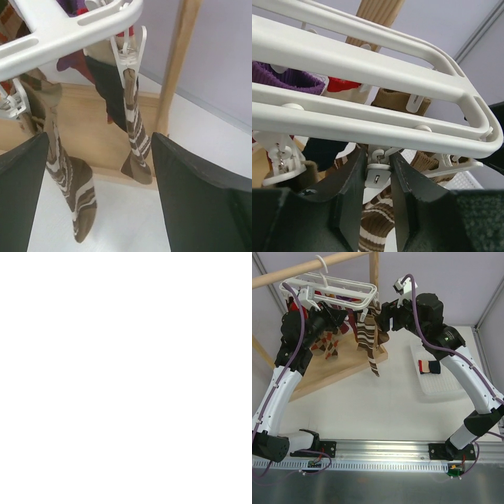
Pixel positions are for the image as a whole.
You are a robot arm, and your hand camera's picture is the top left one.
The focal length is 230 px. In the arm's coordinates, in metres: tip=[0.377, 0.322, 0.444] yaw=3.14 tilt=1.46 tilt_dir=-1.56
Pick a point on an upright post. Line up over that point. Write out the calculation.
Upright post: at (183, 42)
Spot straight below the gripper: (119, 226)
Error right in the picture ≈ 0.093 m
Error up in the picture ≈ 0.146 m
Picture right, in the arm's axes = (cos(yaw), sin(yaw)) = (cos(3.14), sin(3.14)) = (-1.000, 0.002)
Picture up, in the arm's axes = (-sin(yaw), cos(yaw)) = (-0.002, -1.000)
Move = error right × picture right + error up × picture up = 0.093 × (-1.000, 0.002) + 0.146 × (-0.002, -1.000) = (-0.093, -0.146) m
Goal = tip + move = (0.377, 0.322) + (-0.093, -0.146) = (0.284, 0.176) m
Distance to move = √((-0.093)² + (-0.146)²) = 0.173 m
Lined up before the move (within 0.02 m)? 0.173 ≥ 0.02, so no
